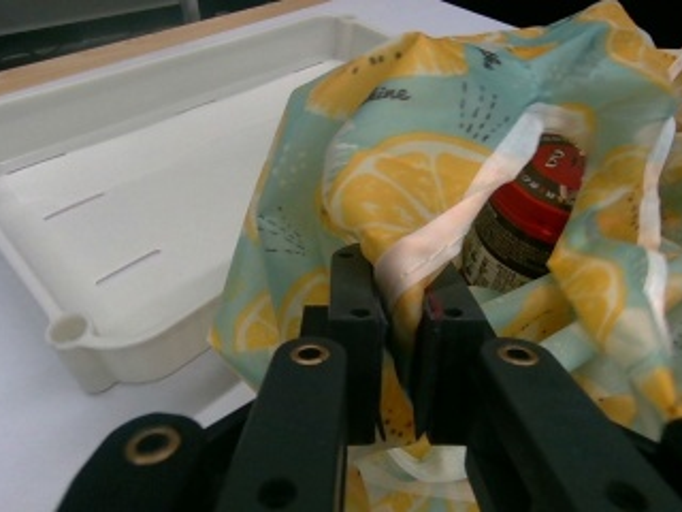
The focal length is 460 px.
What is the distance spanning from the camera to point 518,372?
0.07m

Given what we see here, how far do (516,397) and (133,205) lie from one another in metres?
0.26

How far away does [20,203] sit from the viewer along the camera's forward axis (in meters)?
0.26

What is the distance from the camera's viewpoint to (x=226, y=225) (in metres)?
0.26

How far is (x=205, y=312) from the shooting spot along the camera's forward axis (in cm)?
18.8

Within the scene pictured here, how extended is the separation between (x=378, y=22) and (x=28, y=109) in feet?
1.20

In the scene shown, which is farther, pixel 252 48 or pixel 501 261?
pixel 252 48

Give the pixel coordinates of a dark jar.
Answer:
[516,229]

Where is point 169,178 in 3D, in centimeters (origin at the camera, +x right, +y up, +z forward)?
(-10.8, 4.9, 28.8)

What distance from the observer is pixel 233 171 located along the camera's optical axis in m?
0.30

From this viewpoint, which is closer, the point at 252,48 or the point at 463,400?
the point at 463,400

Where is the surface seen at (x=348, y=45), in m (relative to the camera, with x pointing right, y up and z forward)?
(0.007, 0.186, 0.408)

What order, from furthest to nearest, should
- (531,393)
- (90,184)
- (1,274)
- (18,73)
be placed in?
(18,73) → (90,184) → (1,274) → (531,393)

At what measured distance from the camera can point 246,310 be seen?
14.6cm

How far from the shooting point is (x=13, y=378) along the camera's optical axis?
0.632ft

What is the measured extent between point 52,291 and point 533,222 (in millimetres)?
223

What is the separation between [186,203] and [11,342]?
113 mm

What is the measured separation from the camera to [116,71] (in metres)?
0.30
